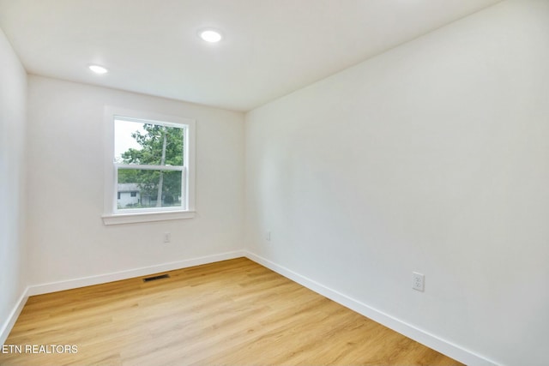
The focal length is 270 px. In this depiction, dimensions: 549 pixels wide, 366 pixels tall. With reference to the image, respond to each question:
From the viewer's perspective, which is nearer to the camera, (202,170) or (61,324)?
(61,324)

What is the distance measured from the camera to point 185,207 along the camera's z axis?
145 inches

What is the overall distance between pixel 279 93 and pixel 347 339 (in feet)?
8.59

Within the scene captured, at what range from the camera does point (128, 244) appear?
3215mm

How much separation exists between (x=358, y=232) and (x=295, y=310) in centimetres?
92

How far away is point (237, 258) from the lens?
13.3 ft

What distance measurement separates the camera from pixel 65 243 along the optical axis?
286 centimetres

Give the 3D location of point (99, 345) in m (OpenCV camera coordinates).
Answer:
(-1.24, 1.16, 1.91)

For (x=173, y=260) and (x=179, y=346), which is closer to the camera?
(x=179, y=346)

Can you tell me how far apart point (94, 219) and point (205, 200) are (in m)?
1.33

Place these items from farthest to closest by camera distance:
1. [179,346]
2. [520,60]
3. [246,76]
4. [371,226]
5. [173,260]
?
[173,260], [246,76], [371,226], [179,346], [520,60]

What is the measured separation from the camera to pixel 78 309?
2447 millimetres

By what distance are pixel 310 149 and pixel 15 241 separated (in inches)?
111

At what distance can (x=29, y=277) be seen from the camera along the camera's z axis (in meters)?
2.69

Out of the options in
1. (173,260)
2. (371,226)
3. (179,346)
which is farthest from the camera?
(173,260)

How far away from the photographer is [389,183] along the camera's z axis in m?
2.18

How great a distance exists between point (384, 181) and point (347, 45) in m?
1.13

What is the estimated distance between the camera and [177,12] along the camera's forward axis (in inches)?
67.2

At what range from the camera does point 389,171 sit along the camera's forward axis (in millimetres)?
2184

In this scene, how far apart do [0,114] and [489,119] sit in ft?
10.6

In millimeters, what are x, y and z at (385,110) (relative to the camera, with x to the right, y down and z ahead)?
(917, -602, 2207)

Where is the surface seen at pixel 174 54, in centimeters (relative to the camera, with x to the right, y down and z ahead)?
(-84, -109, 225)

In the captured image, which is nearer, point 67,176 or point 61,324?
point 61,324
